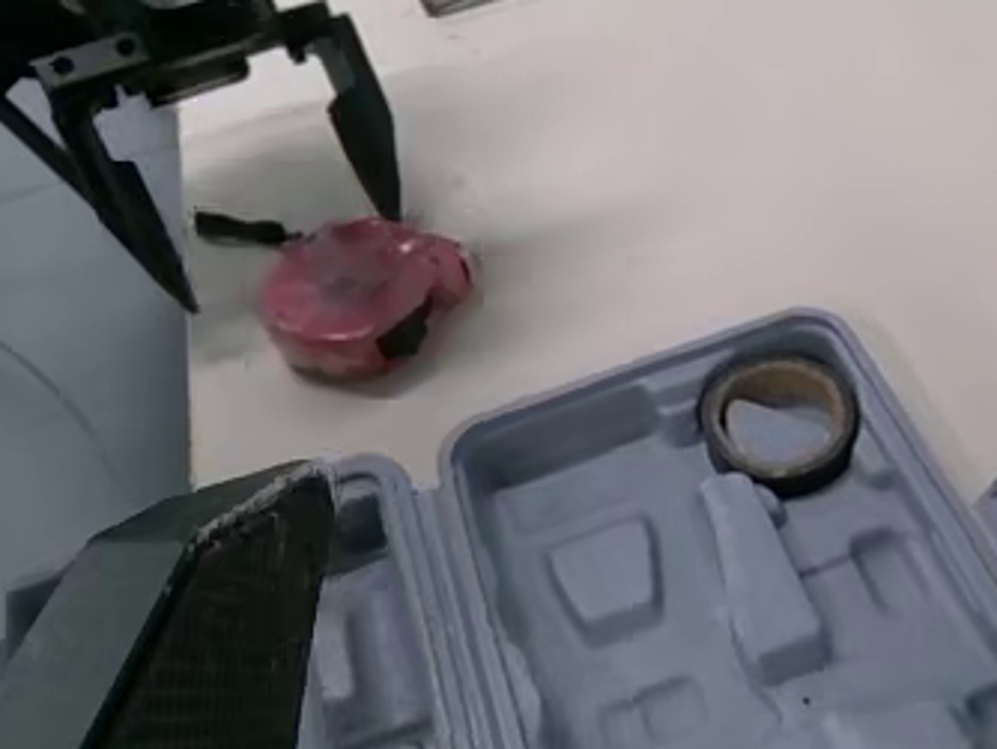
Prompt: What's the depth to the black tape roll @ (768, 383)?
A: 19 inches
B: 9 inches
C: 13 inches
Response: C

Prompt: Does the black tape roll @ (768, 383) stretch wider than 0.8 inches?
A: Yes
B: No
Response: A

